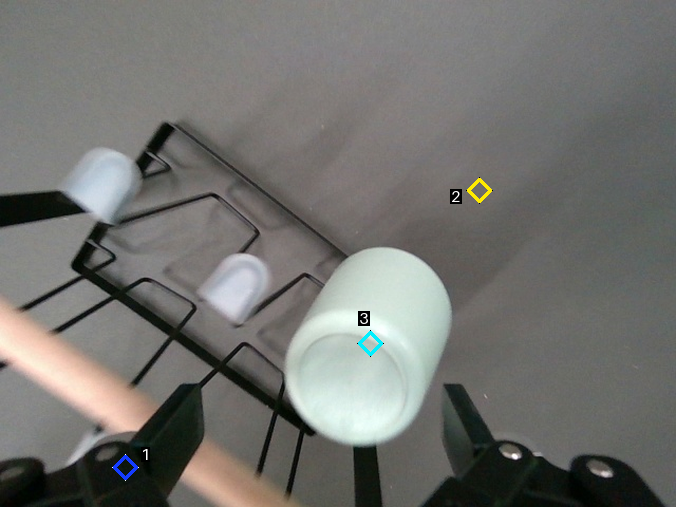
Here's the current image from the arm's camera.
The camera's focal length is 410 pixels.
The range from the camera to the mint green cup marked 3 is one hundred fifty-five millimetres.
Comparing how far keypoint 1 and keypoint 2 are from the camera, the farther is keypoint 2.
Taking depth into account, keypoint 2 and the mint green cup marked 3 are one hundred eighty-seven millimetres apart.
